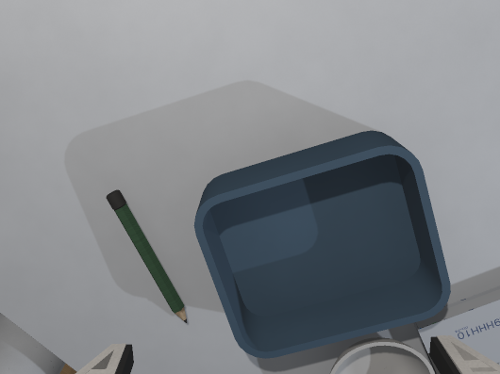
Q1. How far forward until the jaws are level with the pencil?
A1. roughly 17.7 cm

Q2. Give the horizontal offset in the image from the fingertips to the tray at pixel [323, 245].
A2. right by 4.8 cm

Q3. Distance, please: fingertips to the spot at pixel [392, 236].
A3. roughly 20.9 cm

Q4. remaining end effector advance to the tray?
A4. roughly 18.0 cm

